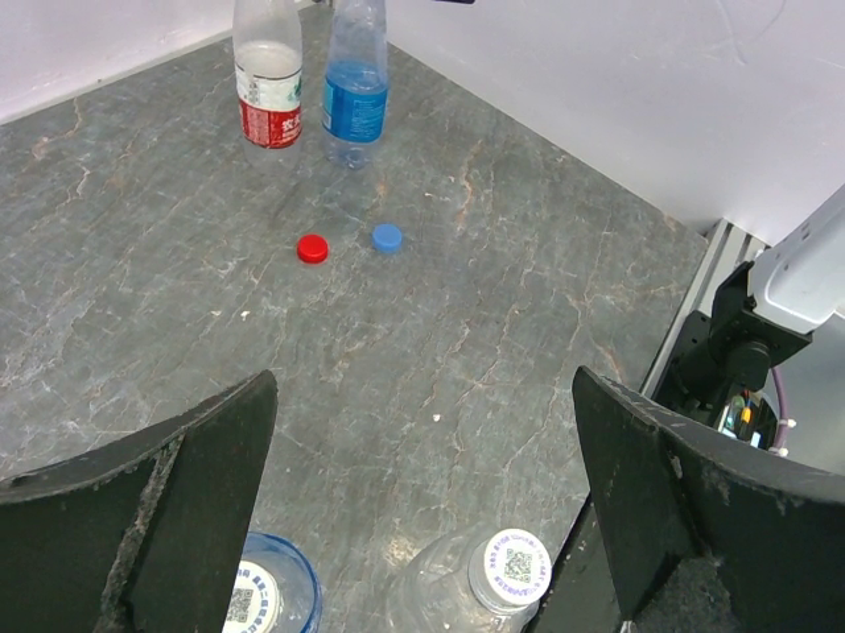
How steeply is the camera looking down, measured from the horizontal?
Around 54°
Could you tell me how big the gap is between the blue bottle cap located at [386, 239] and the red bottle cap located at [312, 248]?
Around 5.1 cm
